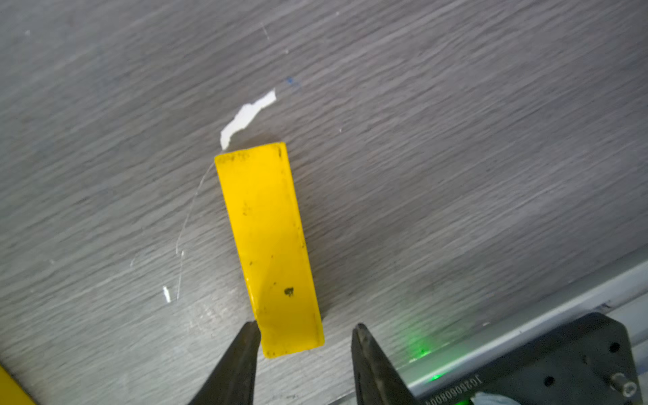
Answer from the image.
Input: What's the actual width across the yellow bar @ 255,174 in m? Leave out the unit.
Output: 0.028
Input: Estimate the distance between the camera and the yellow bar @ 255,174. Answer in m. Leave out the unit.
Output: 0.092
Input: how long is the yellow bar @ 255,174
Answer in m. Leave out the unit.
Output: 0.087
